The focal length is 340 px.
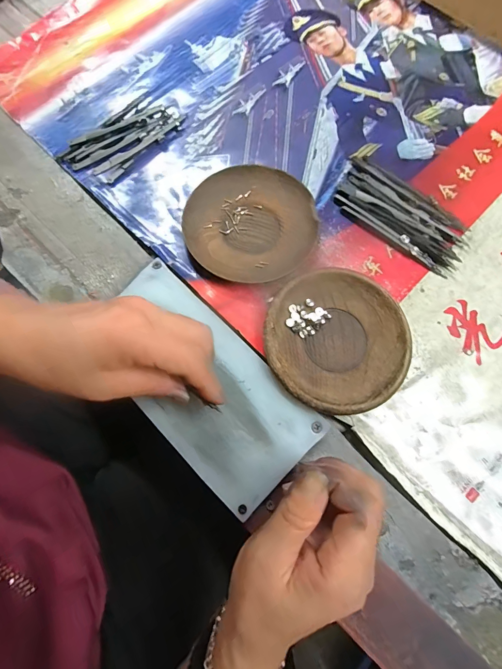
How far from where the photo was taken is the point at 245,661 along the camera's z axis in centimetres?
19.2

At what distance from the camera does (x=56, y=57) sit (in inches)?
14.82

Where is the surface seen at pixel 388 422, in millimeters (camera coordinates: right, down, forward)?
(105, 68, 260)

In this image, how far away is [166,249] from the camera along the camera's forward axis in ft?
0.990

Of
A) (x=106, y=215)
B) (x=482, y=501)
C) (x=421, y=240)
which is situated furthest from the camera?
(x=106, y=215)

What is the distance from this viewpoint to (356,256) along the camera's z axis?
0.985ft

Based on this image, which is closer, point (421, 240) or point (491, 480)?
point (491, 480)

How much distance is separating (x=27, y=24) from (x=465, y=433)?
625 mm

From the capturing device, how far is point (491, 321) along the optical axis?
28.1 cm

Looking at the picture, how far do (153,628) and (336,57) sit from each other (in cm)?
62.7

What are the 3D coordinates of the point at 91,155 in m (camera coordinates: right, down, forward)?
(-0.156, -0.175, 0.331)

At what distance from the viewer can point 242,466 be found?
0.811 feet

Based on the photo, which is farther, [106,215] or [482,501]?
[106,215]

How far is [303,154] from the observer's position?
33.3 cm

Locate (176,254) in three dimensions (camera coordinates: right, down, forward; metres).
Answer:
(-0.066, -0.071, 0.301)

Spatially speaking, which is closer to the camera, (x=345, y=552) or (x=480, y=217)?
(x=345, y=552)

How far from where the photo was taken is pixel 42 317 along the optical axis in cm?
19.3

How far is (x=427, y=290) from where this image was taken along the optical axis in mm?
290

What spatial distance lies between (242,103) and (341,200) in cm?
15.2

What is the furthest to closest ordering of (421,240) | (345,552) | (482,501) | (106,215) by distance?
1. (106,215)
2. (421,240)
3. (482,501)
4. (345,552)

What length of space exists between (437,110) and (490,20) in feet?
0.416

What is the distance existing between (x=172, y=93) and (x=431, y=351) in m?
0.355

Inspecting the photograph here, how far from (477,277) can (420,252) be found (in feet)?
0.175
